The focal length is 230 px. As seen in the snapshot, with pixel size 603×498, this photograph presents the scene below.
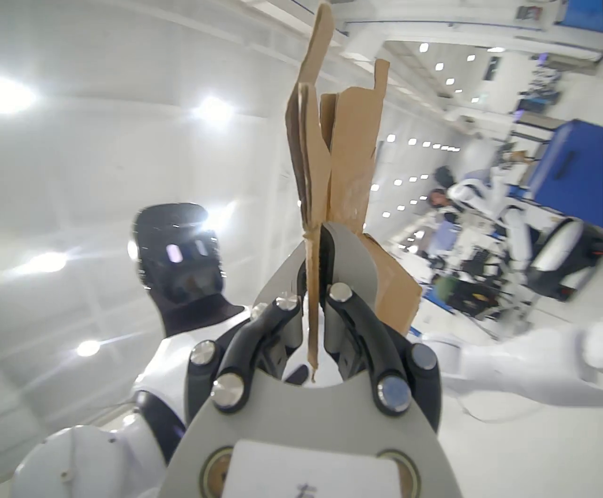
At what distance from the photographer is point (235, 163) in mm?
3561

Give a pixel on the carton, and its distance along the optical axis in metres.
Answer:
(348, 140), 0.126 metres

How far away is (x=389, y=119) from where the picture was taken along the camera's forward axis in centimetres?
584.5

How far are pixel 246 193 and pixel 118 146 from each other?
186.0cm

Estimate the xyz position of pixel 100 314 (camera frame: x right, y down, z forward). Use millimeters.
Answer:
(-2765, 1004, 2827)

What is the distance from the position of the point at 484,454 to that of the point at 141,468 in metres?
3.267

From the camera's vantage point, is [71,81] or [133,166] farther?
[133,166]

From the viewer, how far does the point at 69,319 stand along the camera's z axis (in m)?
2.574

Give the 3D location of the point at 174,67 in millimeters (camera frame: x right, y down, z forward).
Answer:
(-1577, -2029, 2539)

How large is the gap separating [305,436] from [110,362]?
14.981 ft

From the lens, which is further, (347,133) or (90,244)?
(90,244)

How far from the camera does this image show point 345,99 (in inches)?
4.59

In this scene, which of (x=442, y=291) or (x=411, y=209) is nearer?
(x=442, y=291)

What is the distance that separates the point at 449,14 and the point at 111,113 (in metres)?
4.734

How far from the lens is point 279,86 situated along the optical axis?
3.600m

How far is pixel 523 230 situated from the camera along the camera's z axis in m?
1.999

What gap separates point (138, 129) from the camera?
2.518 meters

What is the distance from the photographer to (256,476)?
4.3cm
